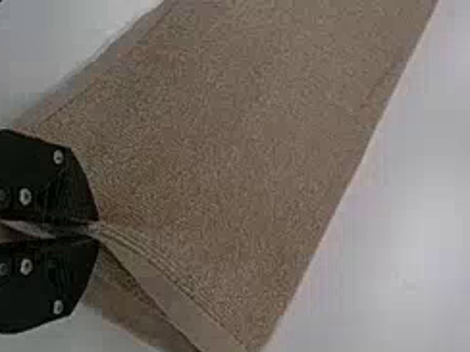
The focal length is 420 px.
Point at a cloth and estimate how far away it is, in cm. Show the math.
Position in the image: (216, 118)
Endpoints: (84, 71), (337, 197)
Apparent size = √((337 - 84)² + (197 - 71)²) = 283 px
Real size ≈ 16.8 cm
Distance = focal length · real size / apparent size = 420 · 16.8 / 283 = 24.9 cm
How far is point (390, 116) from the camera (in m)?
0.326
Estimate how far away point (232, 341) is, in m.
0.217
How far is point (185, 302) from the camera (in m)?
0.210
